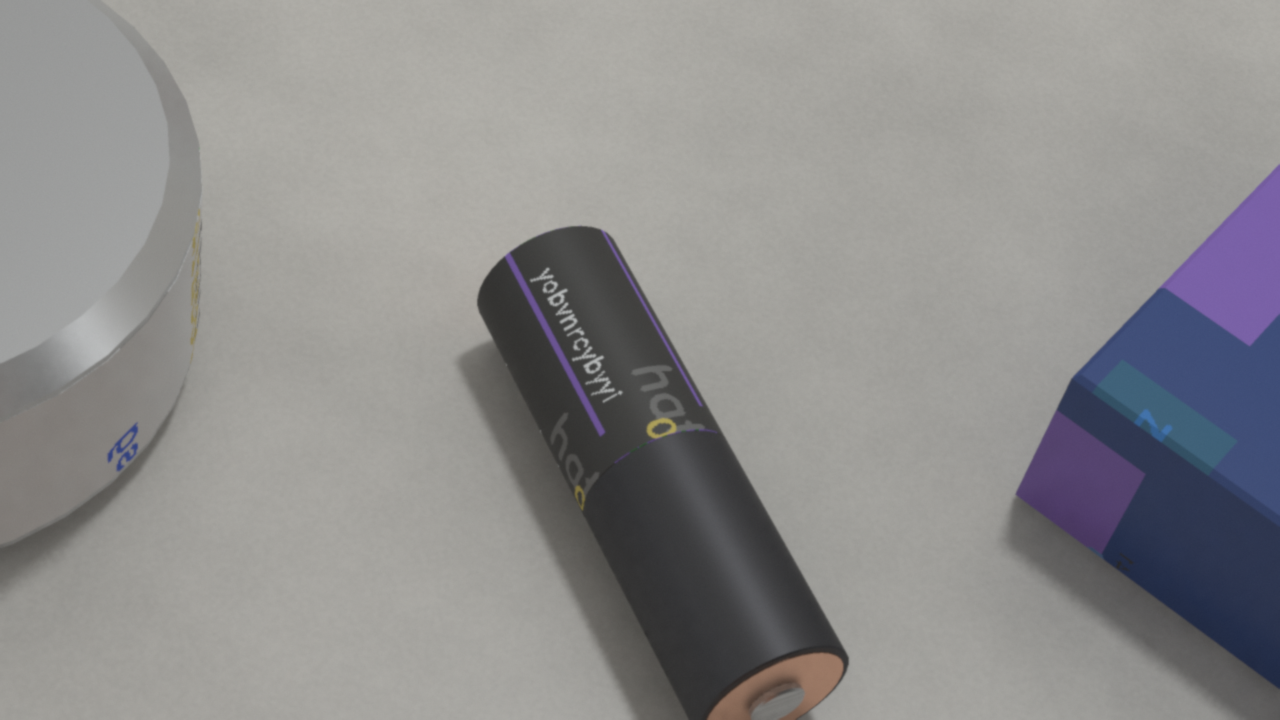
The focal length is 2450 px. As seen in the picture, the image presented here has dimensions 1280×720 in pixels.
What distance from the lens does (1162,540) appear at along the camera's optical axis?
0.323 m

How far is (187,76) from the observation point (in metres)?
0.362

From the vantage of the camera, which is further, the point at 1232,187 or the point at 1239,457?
the point at 1232,187

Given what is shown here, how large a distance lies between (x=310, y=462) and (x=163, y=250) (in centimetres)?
3.9

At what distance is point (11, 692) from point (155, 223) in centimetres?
5.9

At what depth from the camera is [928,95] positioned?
1.259 feet

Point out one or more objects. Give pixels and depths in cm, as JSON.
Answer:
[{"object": "battery", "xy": [659, 482], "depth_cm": 30.5}]

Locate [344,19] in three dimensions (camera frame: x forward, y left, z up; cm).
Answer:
(37.4, 4.5, 5.2)

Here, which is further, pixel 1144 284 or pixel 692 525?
pixel 1144 284

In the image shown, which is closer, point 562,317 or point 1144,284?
point 562,317

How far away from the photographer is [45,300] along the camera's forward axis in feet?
0.949

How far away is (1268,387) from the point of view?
1.049 feet

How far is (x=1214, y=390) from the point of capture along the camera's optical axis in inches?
12.52

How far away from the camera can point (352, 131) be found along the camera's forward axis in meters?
0.360

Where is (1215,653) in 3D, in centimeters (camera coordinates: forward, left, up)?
(32.7, -7.7, -3.9)

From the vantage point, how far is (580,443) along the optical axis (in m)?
0.313

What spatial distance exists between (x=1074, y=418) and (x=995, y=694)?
0.123 feet
